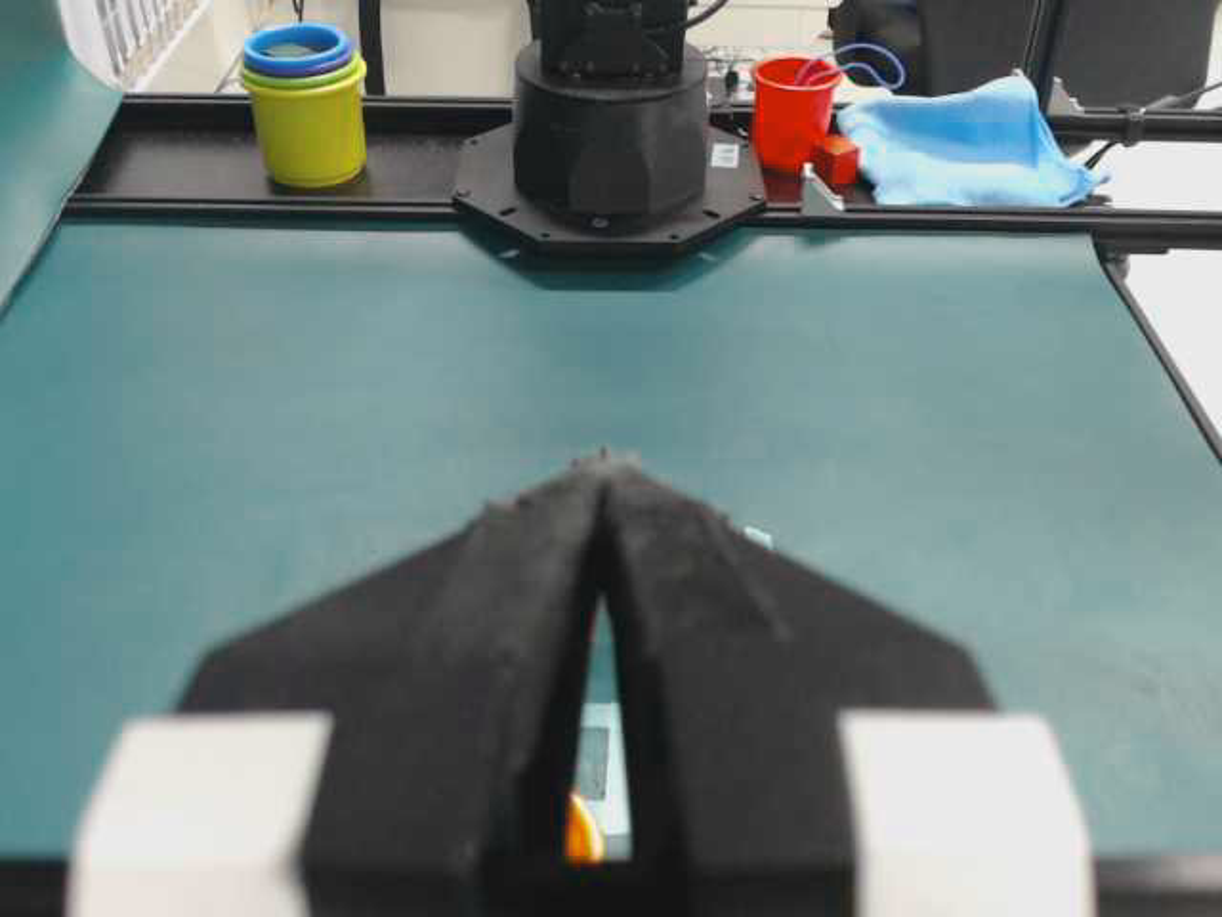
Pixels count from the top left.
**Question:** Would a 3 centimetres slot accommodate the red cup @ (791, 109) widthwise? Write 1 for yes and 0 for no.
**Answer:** 0

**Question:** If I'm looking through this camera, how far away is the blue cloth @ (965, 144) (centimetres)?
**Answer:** approximately 83.7 centimetres

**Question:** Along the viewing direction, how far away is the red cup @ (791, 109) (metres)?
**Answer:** approximately 0.787 metres

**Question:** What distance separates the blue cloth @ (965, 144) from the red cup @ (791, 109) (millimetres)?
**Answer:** approximately 138 millimetres

